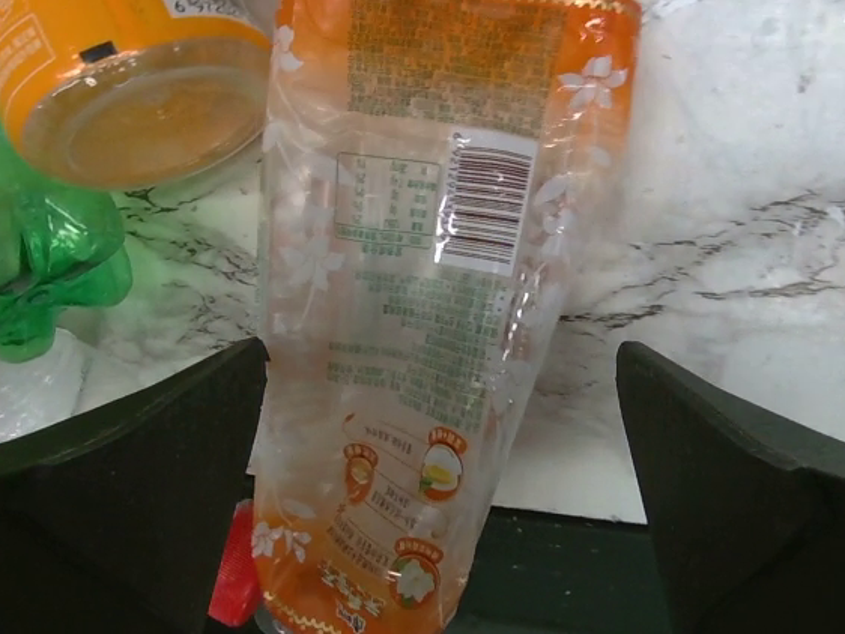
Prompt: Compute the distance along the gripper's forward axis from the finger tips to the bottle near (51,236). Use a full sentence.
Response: In the gripper's forward direction, the gap from the tips to the bottle near (51,236) measures 1.0 inches.

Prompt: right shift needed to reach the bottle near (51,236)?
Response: no

